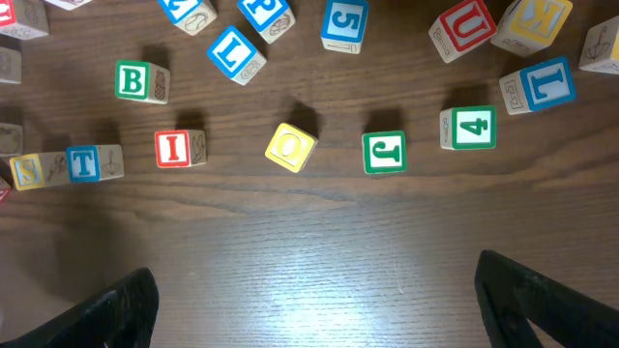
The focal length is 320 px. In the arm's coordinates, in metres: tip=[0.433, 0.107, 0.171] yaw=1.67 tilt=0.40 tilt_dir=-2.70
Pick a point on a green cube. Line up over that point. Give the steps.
Green cube: pixel (142, 78)
Spot straight below the gripper: (335, 202)
Offset right in the picture ~ -0.153 m
Offset up in the picture ~ 0.100 m
Picture right, in the arm's axes = (cos(yaw), sin(yaw)) = (cos(1.67), sin(1.67)) = (-0.099, 0.995)
Picture up, in the arm's axes = (-sin(yaw), cos(yaw)) = (-0.995, -0.099)
Move = offset right * picture right + offset up * picture up = -0.153 * (-0.099, 0.995) + 0.100 * (-0.995, -0.099) = (-0.084, -0.162) m
Goal = tip + move = (0.433, 0.107) + (-0.084, -0.162) = (0.349, -0.055) m
Length of the move = sqrt((-0.084)**2 + (-0.162)**2) = 0.182 m
Lined up to begin with (within 0.02 m)? 0.182 >= 0.02, so no
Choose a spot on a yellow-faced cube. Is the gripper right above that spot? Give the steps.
Yellow-faced cube: pixel (293, 143)
Spot straight below the gripper: (335, 202)
Offset right in the picture ~ -0.030 m
Offset up in the picture ~ 0.048 m
Picture right, in the arm's axes = (cos(yaw), sin(yaw)) = (cos(1.67), sin(1.67)) = (-0.099, 0.995)
Picture up, in the arm's axes = (-sin(yaw), cos(yaw)) = (-0.995, -0.099)
Move = offset right * picture right + offset up * picture up = -0.030 * (-0.099, 0.995) + 0.048 * (-0.995, -0.099) = (-0.045, -0.035) m
Goal = tip + move = (0.433, 0.107) + (-0.045, -0.035) = (0.388, 0.072) m
Length of the move = sqrt((-0.045)**2 + (-0.035)**2) = 0.057 m
Lined up (within 0.02 m)? 0.057 >= 0.02, so no
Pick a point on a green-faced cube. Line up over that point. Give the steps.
Green-faced cube: pixel (467, 122)
Spot straight below the gripper: (335, 202)
Offset right in the picture ~ 0.095 m
Offset up in the picture ~ 0.064 m
Picture right, in the arm's axes = (cos(yaw), sin(yaw)) = (cos(1.67), sin(1.67)) = (-0.099, 0.995)
Picture up, in the arm's axes = (-sin(yaw), cos(yaw)) = (-0.995, -0.099)
Move = offset right * picture right + offset up * picture up = 0.095 * (-0.099, 0.995) + 0.064 * (-0.995, -0.099) = (-0.073, 0.088) m
Goal = tip + move = (0.433, 0.107) + (-0.073, 0.088) = (0.360, 0.195) m
Length of the move = sqrt((-0.073)**2 + 0.088**2) = 0.114 m
Lined up to begin with (within 0.02 m)? 0.114 >= 0.02, so no
